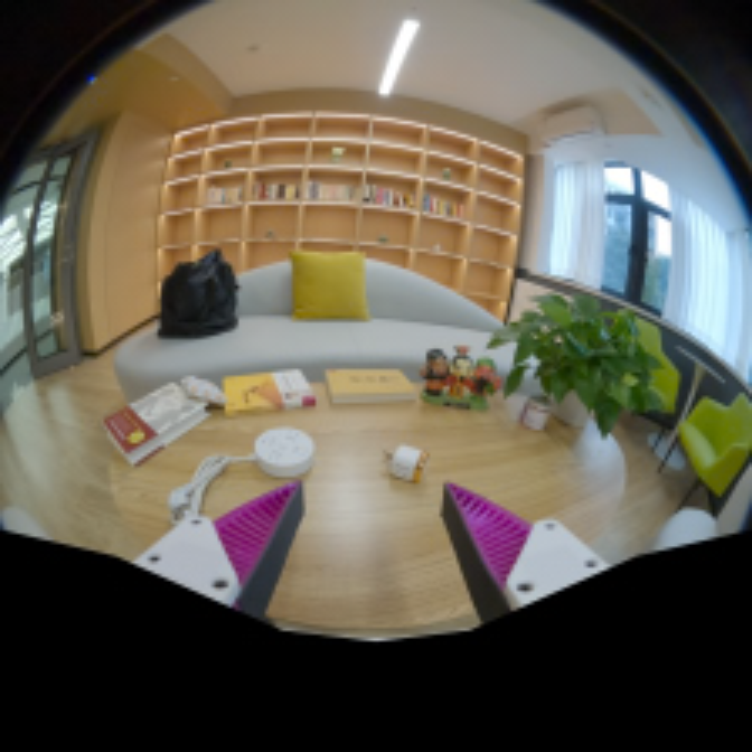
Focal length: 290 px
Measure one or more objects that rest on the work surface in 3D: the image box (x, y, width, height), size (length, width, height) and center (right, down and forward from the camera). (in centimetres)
- white round power strip: [255, 426, 61, 51], [9.7, 9.2, 3.0], [-14.8, 12.5, 45.3] cm

